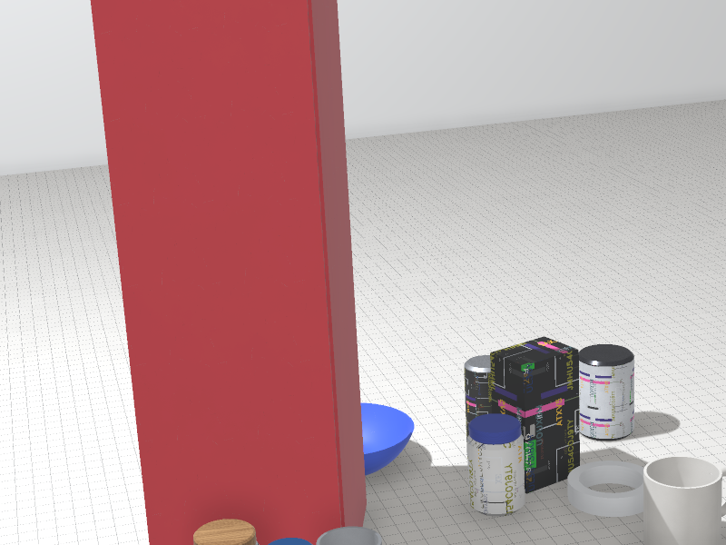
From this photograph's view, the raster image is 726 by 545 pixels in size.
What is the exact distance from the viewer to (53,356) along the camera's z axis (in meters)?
2.302

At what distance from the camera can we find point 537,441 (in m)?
1.731

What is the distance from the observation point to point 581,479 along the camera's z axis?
5.687 feet

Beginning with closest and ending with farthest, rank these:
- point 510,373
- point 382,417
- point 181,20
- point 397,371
1. point 181,20
2. point 510,373
3. point 382,417
4. point 397,371

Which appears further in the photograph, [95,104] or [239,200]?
[95,104]

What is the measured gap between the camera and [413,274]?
2617mm

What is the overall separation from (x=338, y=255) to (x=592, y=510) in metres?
0.448

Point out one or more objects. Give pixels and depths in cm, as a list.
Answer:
- can [606,392]: 185.1 cm
- box [541,405]: 172.2 cm

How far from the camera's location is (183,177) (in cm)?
139.4

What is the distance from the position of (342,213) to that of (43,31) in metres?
2.177

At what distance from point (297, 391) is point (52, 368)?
90.3 cm

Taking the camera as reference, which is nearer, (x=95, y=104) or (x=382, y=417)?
(x=382, y=417)

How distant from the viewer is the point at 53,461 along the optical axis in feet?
6.258

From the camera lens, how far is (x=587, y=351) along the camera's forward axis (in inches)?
74.16

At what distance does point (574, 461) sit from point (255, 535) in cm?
49.0

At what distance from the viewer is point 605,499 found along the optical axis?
1.667 meters

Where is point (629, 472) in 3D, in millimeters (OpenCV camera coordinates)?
(321, 241, 1741)

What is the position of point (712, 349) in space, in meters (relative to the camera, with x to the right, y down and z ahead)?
(0.527, 0.116, 2.174)
